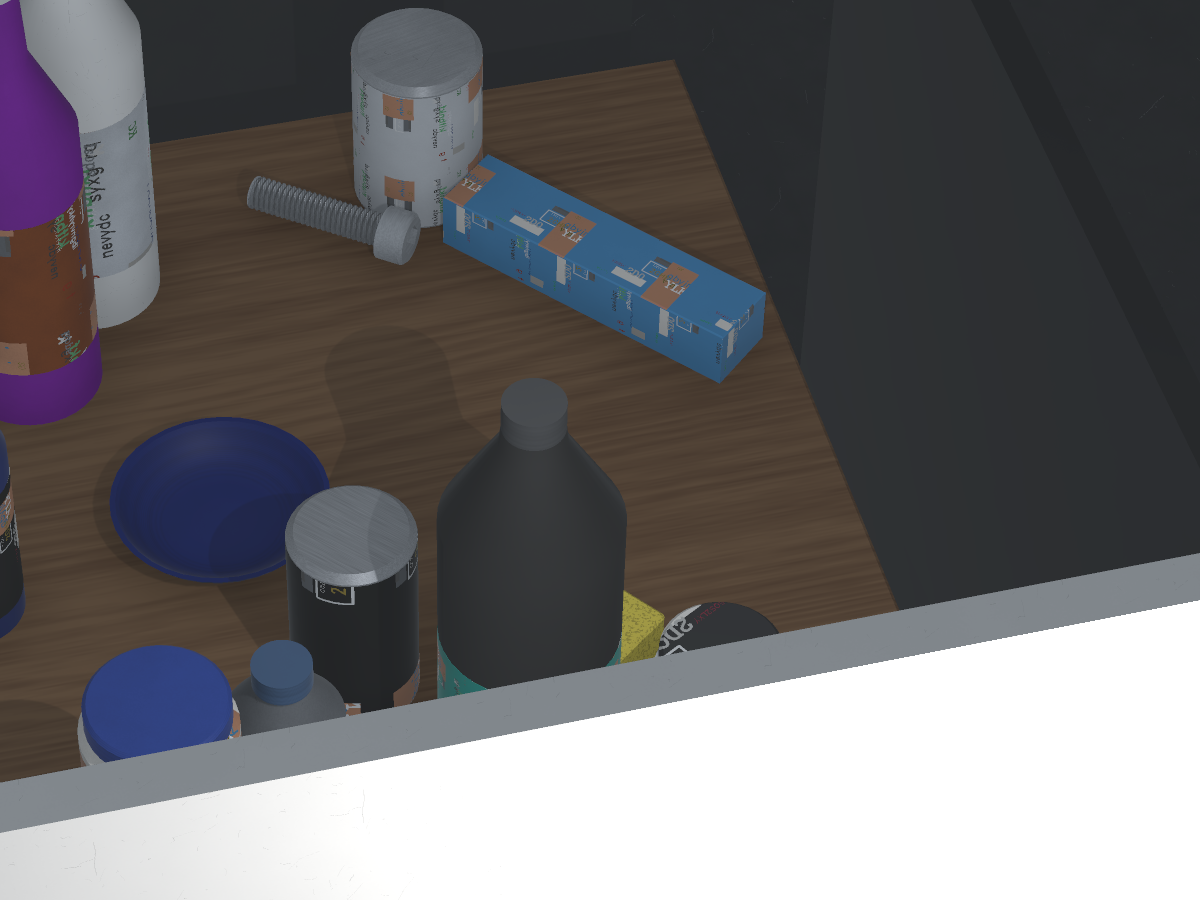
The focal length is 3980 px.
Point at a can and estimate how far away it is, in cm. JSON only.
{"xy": [356, 594], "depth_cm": 196.2}
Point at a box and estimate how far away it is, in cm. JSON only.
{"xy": [604, 268], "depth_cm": 222.1}
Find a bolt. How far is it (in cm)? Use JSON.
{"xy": [340, 218], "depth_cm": 226.6}
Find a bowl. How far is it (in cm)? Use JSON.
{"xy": [213, 498], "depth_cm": 214.4}
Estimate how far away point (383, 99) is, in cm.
221.7
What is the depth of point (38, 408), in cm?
217.3
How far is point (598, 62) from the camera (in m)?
2.558
